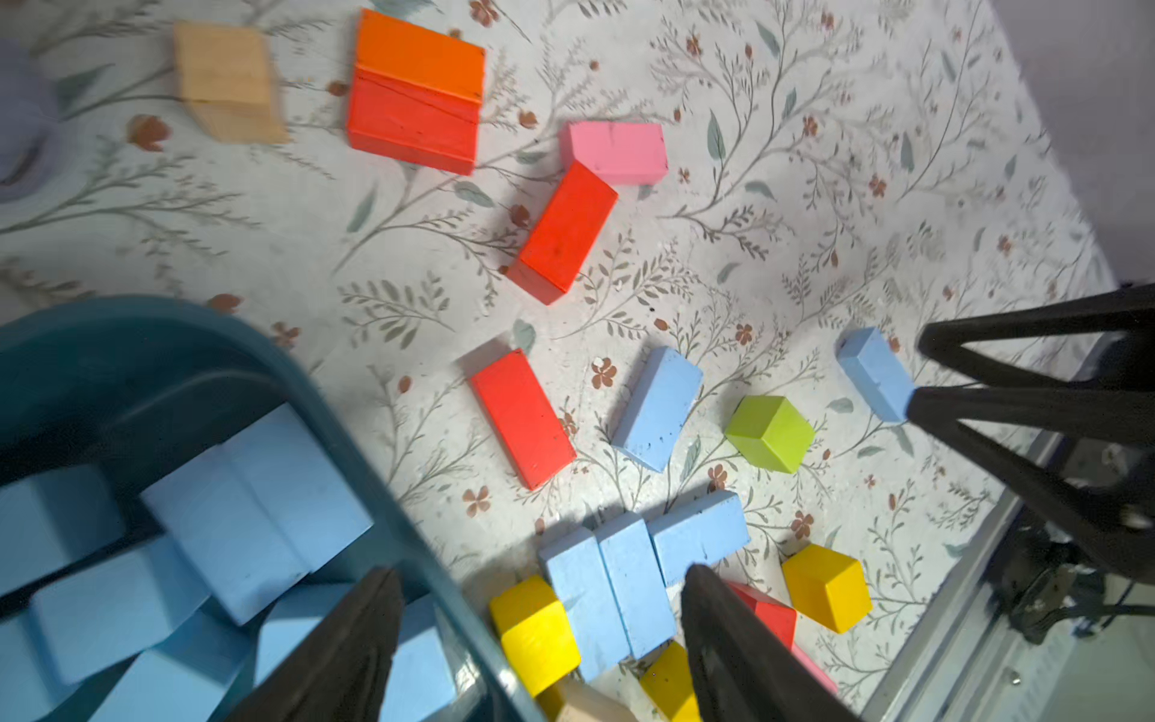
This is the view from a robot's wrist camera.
Quick check: is the red block seen at x=507, y=387 more than 0.5 inches wide?
yes
Consider the yellow cube seen at x=824, y=575. Is the red block seen at x=507, y=387 to its right or its left in the image?
left
Based on the image, is the pink brick seen at x=619, y=151 less than 0.57 inches across?
no
Horizontally in the photo, is the path from the pink brick seen at x=619, y=151 to the yellow cube seen at x=824, y=575 to the right or to the left?
right
Image-space vertical direction needed to move the pink brick seen at x=619, y=151 onto the red block seen at x=507, y=387: up or down?
down
With respect to the image's vertical axis, is the red block seen at x=507, y=387 displaced down or up from the yellow cube seen at x=824, y=575?
up
